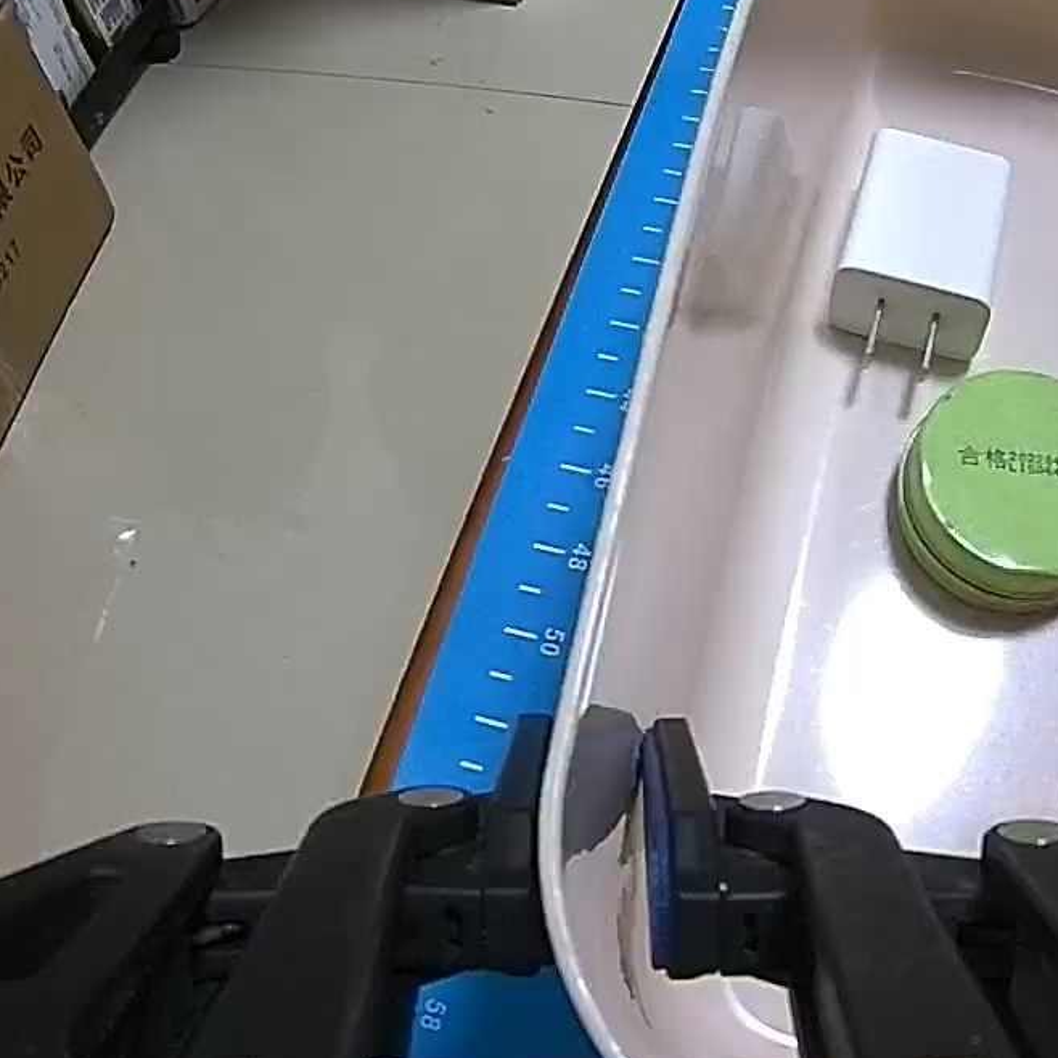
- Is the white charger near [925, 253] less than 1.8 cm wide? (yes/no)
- no
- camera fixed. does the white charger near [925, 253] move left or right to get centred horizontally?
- left
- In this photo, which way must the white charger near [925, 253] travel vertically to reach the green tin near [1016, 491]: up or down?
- down
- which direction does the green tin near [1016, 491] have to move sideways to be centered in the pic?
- left
